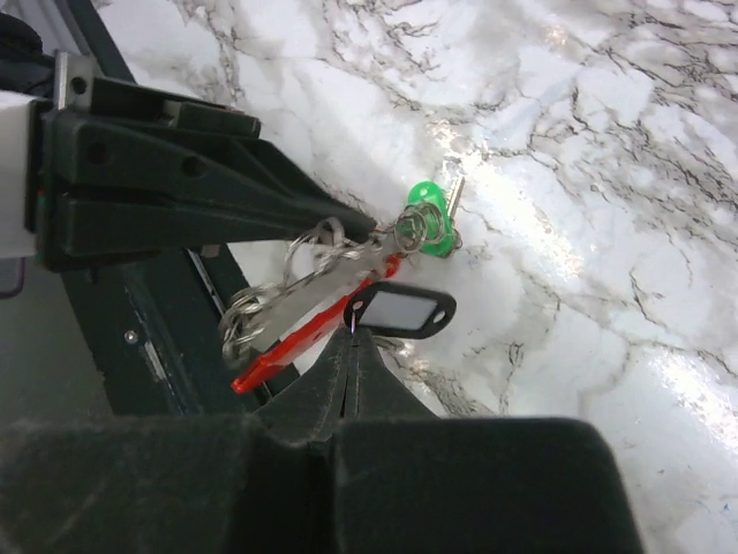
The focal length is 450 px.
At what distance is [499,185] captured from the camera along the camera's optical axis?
0.892 ft

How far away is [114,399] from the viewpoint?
0.368 m

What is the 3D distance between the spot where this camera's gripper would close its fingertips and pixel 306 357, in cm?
16.5

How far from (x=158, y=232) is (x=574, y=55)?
250 millimetres

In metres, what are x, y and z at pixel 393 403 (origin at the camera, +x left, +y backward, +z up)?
(-0.004, -0.085, -0.023)

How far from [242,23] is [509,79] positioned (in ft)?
0.776

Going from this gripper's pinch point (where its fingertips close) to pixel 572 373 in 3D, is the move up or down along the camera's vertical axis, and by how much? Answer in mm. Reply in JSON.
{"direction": "down", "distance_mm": 31}

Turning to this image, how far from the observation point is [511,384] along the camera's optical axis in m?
0.252

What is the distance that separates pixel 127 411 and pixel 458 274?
28.5cm

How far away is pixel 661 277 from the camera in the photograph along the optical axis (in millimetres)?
231

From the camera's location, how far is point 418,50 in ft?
1.010

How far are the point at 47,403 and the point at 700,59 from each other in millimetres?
543

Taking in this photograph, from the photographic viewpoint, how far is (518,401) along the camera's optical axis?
9.82 inches

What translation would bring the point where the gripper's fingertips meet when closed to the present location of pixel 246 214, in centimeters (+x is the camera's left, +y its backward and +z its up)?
(4.6, -3.9, 4.7)

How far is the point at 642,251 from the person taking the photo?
0.776 feet

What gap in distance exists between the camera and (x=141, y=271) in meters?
0.378

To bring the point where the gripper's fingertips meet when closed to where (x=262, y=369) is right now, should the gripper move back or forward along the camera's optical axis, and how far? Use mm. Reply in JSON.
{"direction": "forward", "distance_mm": 55}

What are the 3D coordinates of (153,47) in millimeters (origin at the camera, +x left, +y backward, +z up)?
(205, -420, 217)

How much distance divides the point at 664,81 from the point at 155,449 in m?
0.301

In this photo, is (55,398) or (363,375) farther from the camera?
(55,398)

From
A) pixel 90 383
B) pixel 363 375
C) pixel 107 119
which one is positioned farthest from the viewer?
pixel 90 383

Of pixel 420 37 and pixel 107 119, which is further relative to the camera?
pixel 420 37

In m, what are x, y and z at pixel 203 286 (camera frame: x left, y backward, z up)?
(0.132, -0.354, -0.006)

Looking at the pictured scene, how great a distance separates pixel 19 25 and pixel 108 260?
0.188m

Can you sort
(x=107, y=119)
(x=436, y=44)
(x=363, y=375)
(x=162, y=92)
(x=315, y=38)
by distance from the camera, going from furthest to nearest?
(x=315, y=38) > (x=436, y=44) > (x=162, y=92) > (x=107, y=119) > (x=363, y=375)

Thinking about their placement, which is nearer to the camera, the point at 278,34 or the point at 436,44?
the point at 436,44

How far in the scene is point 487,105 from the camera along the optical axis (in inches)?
11.11
